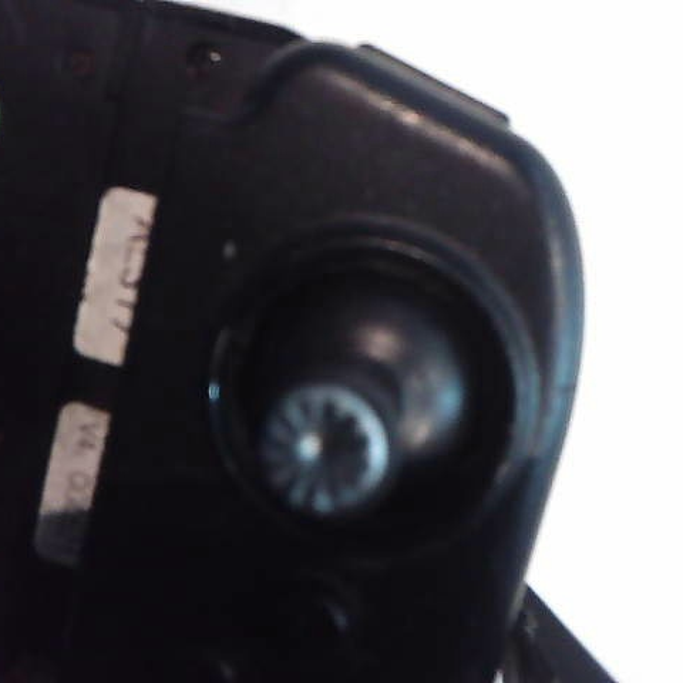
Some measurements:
Question: How far to the side of the end effector does the remote control at [175, 285] lie? [mm]
Answer: left 9 mm

Question: Determine the vertical component, in the gripper camera image, of the remote control at [175, 285]'s offset from the gripper's pointing line. [mm]
Answer: up 53 mm

